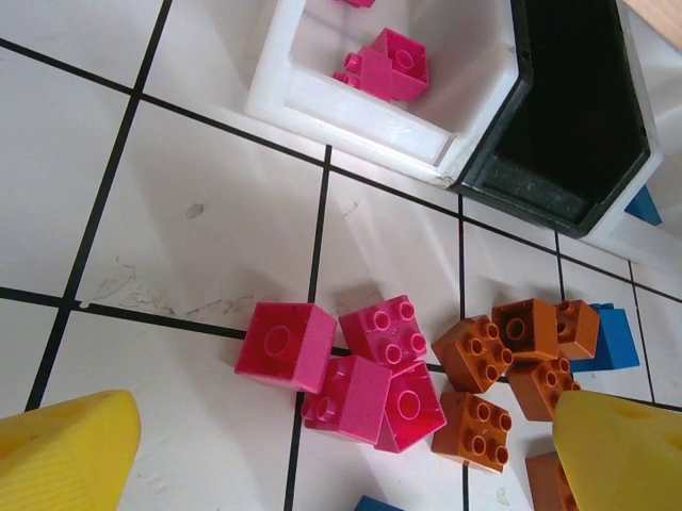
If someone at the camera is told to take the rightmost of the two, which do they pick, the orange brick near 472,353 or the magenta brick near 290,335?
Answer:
The orange brick
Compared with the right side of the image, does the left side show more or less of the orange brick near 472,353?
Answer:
Less
